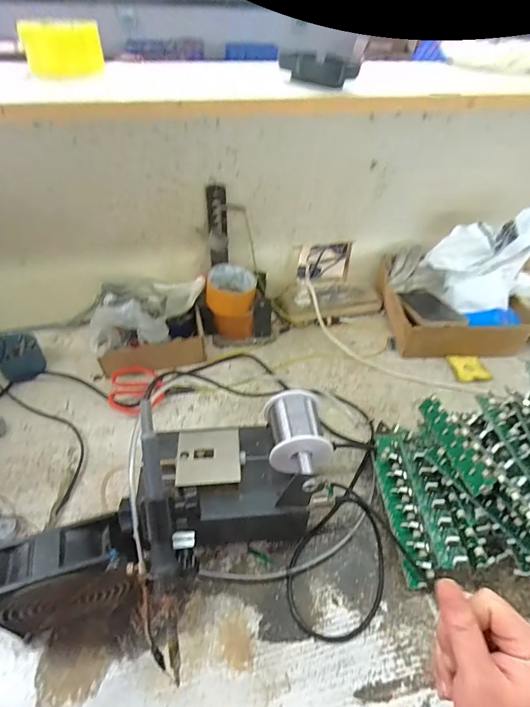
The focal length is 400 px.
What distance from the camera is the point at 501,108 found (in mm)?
606

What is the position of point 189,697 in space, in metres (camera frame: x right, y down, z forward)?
(-0.066, 0.303, 0.350)

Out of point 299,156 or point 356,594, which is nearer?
point 356,594

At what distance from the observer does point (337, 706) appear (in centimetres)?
34.8

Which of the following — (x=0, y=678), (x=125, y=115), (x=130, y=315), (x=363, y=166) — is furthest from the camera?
(x=363, y=166)

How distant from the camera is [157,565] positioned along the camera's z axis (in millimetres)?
309

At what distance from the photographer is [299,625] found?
1.286 ft

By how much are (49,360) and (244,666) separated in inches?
20.36

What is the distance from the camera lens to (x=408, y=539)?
434 mm

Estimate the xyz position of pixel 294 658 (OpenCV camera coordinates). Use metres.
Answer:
(0.028, 0.287, 0.373)

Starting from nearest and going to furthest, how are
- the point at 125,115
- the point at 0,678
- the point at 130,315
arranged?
1. the point at 0,678
2. the point at 125,115
3. the point at 130,315

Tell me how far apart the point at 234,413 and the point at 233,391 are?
0.037 meters

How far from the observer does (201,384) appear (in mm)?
618

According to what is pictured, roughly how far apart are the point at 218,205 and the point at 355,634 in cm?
57.2

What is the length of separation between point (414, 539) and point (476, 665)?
176 mm

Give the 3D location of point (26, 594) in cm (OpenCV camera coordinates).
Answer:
(-19.0, 19.2, 31.6)

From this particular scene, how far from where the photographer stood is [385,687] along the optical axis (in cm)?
35.8

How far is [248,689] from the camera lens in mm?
356

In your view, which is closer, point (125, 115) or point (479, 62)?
point (125, 115)

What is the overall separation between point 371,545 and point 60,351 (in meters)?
0.558

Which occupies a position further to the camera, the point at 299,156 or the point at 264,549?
the point at 299,156

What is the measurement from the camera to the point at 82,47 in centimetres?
47.9

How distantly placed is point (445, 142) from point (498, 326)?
30.5 cm
